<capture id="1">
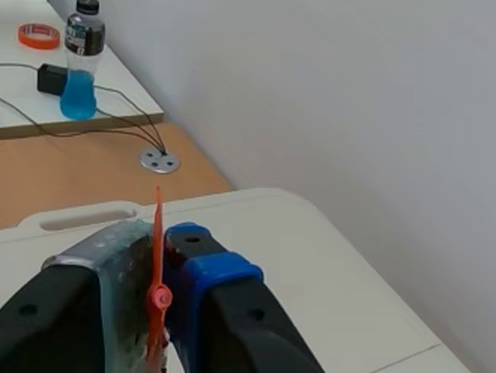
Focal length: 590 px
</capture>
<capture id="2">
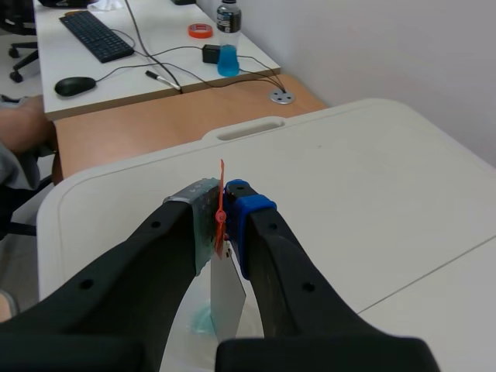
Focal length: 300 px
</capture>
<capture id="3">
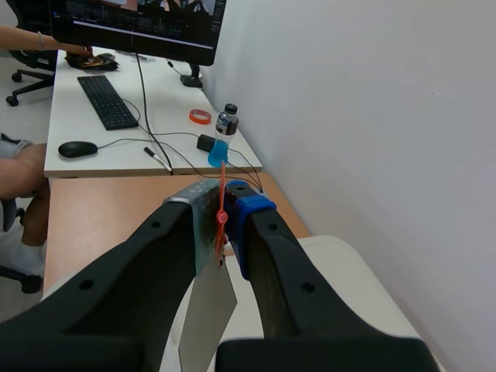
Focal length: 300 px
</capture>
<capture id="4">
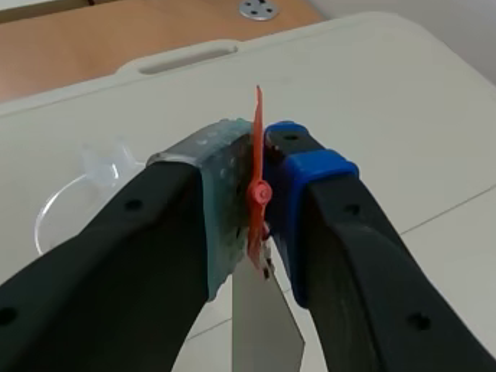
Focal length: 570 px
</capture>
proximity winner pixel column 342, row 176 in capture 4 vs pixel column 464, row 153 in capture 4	Pixel column 342, row 176 in capture 4
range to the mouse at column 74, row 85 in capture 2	0.814 m
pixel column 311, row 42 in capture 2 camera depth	0.858 m
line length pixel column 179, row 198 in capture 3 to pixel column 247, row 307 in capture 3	0.401 m
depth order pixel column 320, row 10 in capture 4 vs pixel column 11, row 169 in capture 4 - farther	Pixel column 320, row 10 in capture 4
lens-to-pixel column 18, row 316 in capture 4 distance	0.069 m
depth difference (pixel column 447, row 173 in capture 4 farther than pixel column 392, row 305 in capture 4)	0.412 m
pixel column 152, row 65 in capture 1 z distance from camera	1.275 m
